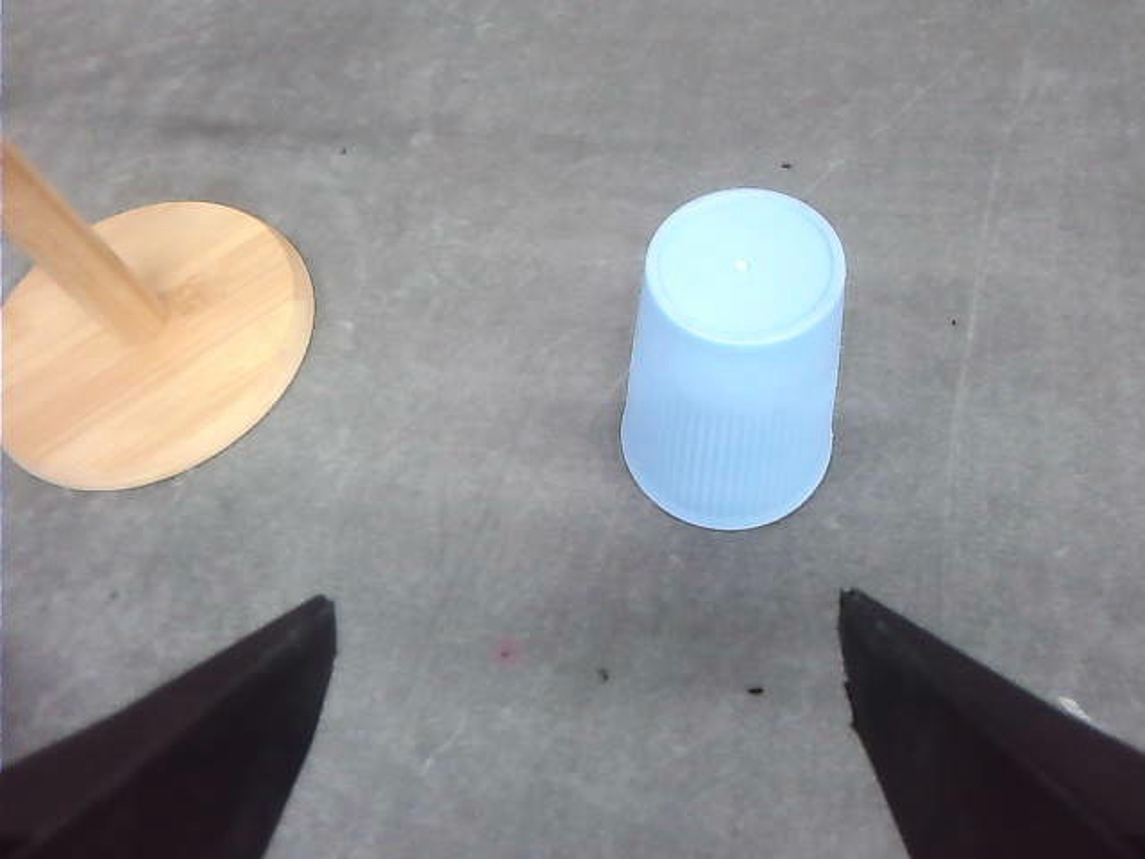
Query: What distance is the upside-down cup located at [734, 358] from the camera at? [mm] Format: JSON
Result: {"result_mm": 225}
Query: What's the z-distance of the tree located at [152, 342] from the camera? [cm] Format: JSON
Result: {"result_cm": 35.9}
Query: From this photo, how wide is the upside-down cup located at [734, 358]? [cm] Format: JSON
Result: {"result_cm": 6.5}
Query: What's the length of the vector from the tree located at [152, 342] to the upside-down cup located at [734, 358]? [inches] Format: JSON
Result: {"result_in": 10.6}
